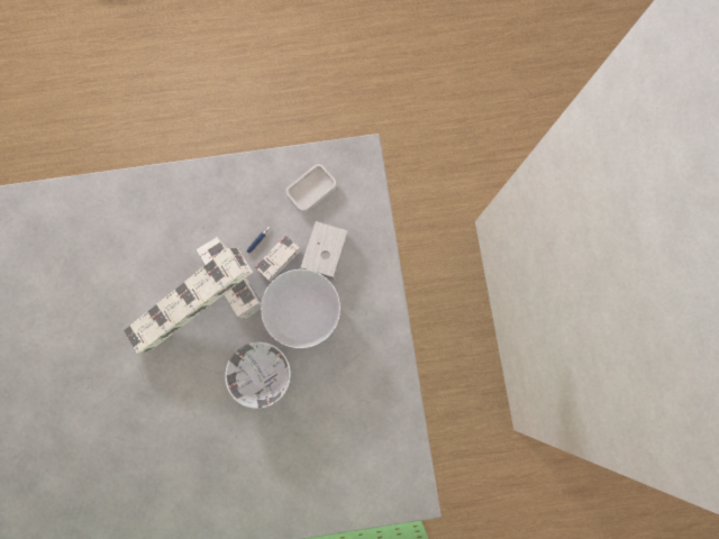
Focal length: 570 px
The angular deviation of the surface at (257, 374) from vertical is 90 deg.
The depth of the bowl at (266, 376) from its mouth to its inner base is 5 cm.
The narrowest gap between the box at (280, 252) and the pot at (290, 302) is 2 cm.
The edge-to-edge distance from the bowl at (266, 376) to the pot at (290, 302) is 1 cm.
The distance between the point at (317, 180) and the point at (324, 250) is 13 cm.
